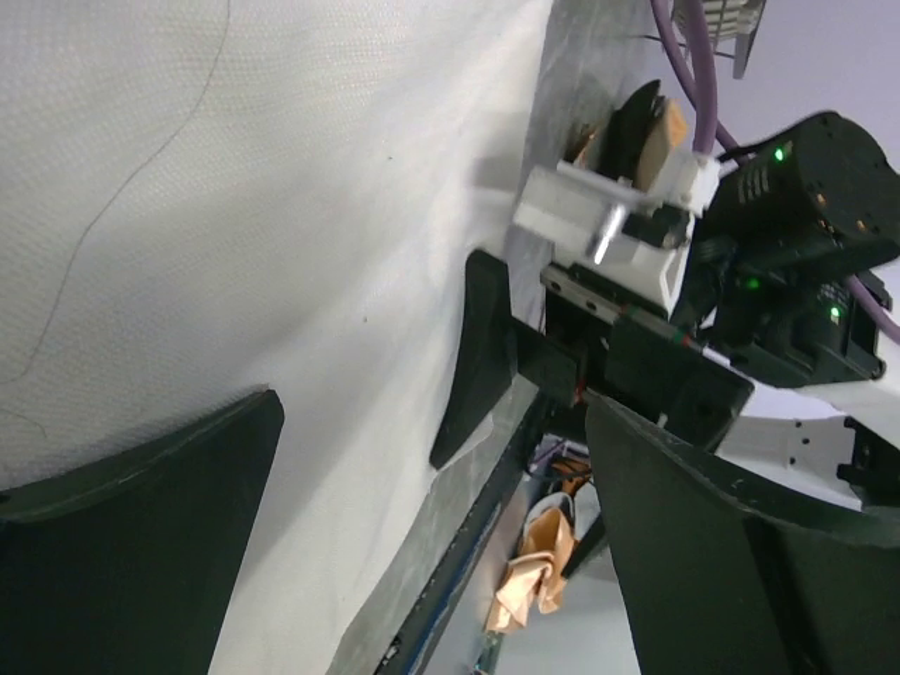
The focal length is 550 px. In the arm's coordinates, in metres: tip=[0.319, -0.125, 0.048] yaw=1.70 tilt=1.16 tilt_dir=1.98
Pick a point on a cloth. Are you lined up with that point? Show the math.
Cloth: pixel (251, 189)
Spot straight below the gripper: (304, 366)
Offset right in the picture ≈ -0.009 m
Offset up in the picture ≈ 0.058 m
Picture right, in the arm's axes = (cos(yaw), sin(yaw)) = (cos(1.70), sin(1.70)) = (-0.129, 0.992)
Picture up, in the arm's axes = (-sin(yaw), cos(yaw)) = (-0.992, -0.129)
Move = offset right × picture right + offset up × picture up = -0.009 × (-0.129, 0.992) + 0.058 × (-0.992, -0.129) = (-0.056, -0.016) m
New position = tip + move = (0.319, -0.125) + (-0.056, -0.016) = (0.263, -0.141) m
Distance to move = √((-0.056)² + (-0.016)²) = 0.058 m
Lined up (within 0.02 m)? 0.058 ≥ 0.02, so no
